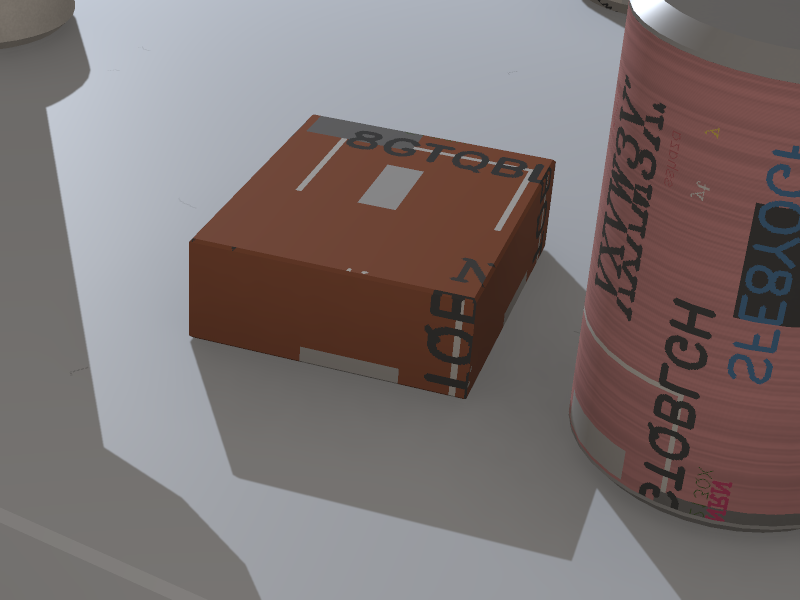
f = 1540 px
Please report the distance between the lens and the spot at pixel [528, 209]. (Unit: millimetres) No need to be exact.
405 mm, roughly.
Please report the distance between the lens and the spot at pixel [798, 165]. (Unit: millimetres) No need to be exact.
290 mm, roughly.
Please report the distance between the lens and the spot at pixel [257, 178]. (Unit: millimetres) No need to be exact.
409 mm, roughly.
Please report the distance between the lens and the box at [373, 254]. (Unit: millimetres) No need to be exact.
376 mm, roughly.
